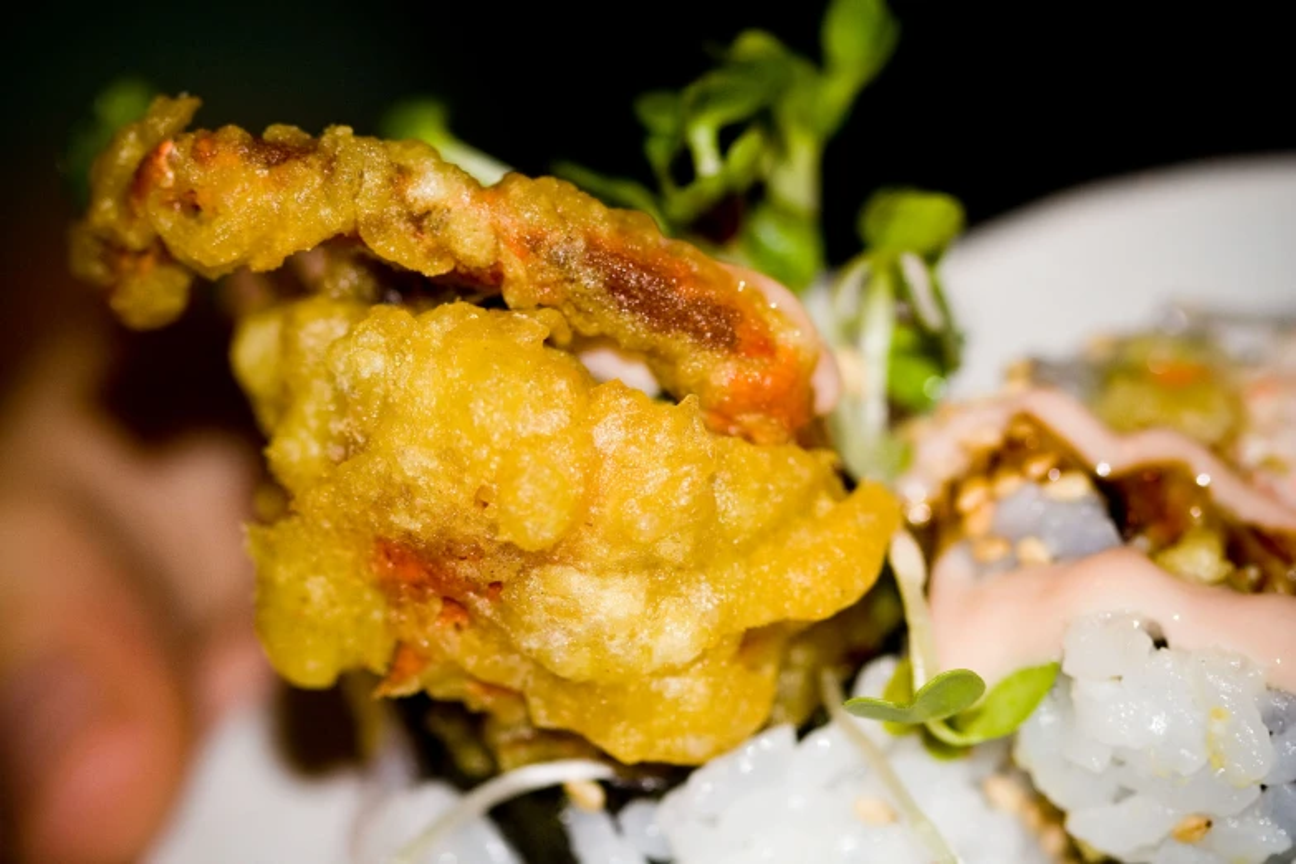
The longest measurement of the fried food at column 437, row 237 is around 0.055 m.
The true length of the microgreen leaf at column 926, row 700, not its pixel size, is 0.011 m.
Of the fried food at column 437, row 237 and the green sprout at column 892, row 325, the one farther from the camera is the green sprout.
